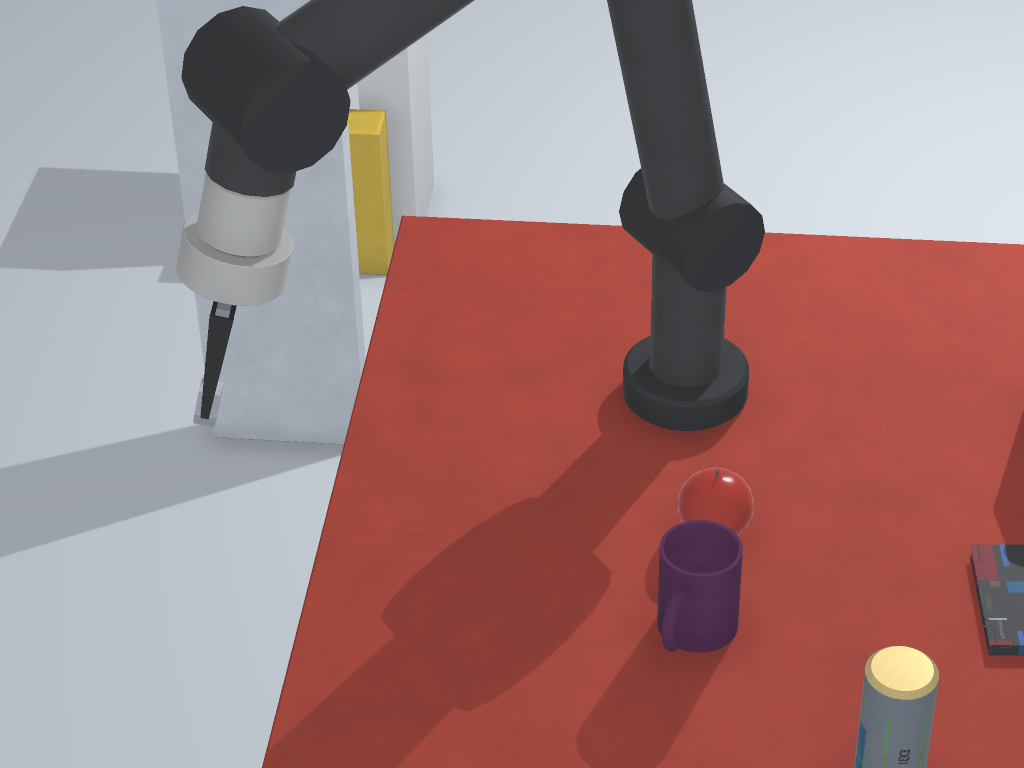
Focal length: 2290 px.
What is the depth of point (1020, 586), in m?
1.898
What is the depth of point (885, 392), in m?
2.116
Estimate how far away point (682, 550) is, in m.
1.872
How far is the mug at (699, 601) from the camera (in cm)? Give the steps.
Physical size: about 10.7 cm
Edges: (698, 652), (701, 520)
Size in the image = sqrt((701 - 698)^2 + (652 - 520)^2) = 132 px
Distance from the camera = focal length * physical size / size in the image = 2290 * 10.7 / 132 = 185.6 cm
